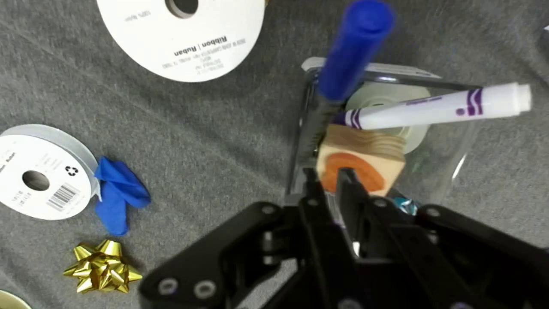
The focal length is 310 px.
- Depth estimate for point column 449, row 62, please. [metres]
- 0.240 metres
- The white ribbon spool at column 210, row 47 nearer to the lens than point column 500, row 216?
- yes
- Point column 440, row 55: more than 0.33 metres from the lens or not?
- no
- How far back from the lens is point column 69, row 249, in metres?
- 0.323 metres
- the depth at point column 361, row 121, in metres?
- 0.190 metres
- Quick one: depth of point column 264, row 170, in metres?
- 0.283 metres
- So how far away from us is point column 217, row 13 in this picture, in metres?
- 0.198 metres
